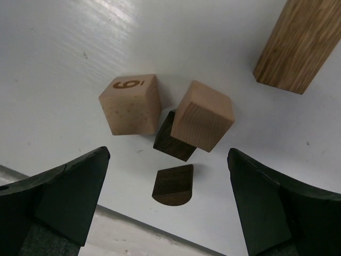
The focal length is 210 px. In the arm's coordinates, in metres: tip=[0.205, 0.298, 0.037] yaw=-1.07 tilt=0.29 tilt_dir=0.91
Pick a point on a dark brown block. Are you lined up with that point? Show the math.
Dark brown block: at (173, 143)
Going straight down, the gripper lands at: (169, 142)
Gap right in the picture ≈ 0.002 m
Gap up in the picture ≈ 0.000 m
Picture right, in the arm's axes = (cos(yaw), sin(yaw)) = (cos(-1.07), sin(-1.07)) = (0.480, -0.877)
Picture up, in the arm's axes = (-sin(yaw), cos(yaw)) = (0.877, 0.480)
Move = gap right * picture right + gap up * picture up = 0.002 * (0.480, -0.877) + 0.000 * (0.877, 0.480) = (0.001, -0.002) m
Target = tip + move = (0.205, 0.298) + (0.001, -0.002) = (0.206, 0.296) m
Length of the move = sqrt(0.001^2 + (-0.002)^2) = 0.002 m
Lined up (within 0.02 m)? 0.002 < 0.02, so yes
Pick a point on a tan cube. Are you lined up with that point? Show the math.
Tan cube: at (202, 115)
Going straight down, the gripper lands at: (169, 142)
Gap right in the picture ≈ 0.022 m
Gap up in the picture ≈ 0.035 m
Picture right, in the arm's axes = (cos(yaw), sin(yaw)) = (cos(-1.07), sin(-1.07)) = (0.480, -0.877)
Picture up, in the arm's axes = (-sin(yaw), cos(yaw)) = (0.877, 0.480)
Move = gap right * picture right + gap up * picture up = 0.022 * (0.480, -0.877) + 0.035 * (0.877, 0.480) = (0.041, -0.002) m
Target = tip + move = (0.205, 0.298) + (0.041, -0.002) = (0.246, 0.296) m
Length of the move = sqrt(0.041^2 + (-0.002)^2) = 0.041 m
Lined up (within 0.02 m)? 0.041 >= 0.02, so no
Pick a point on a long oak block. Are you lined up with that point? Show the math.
Long oak block: at (301, 40)
Going straight down, the gripper lands at: (169, 142)
Gap right in the picture ≈ 0.071 m
Gap up in the picture ≈ 0.075 m
Picture right, in the arm's axes = (cos(yaw), sin(yaw)) = (cos(-1.07), sin(-1.07)) = (0.480, -0.877)
Picture up, in the arm's axes = (-sin(yaw), cos(yaw)) = (0.877, 0.480)
Move = gap right * picture right + gap up * picture up = 0.071 * (0.480, -0.877) + 0.075 * (0.877, 0.480) = (0.100, -0.026) m
Target = tip + move = (0.205, 0.298) + (0.100, -0.026) = (0.305, 0.272) m
Length of the move = sqrt(0.100^2 + (-0.026)^2) = 0.103 m
Lined up (within 0.02 m)? 0.103 >= 0.02, so no
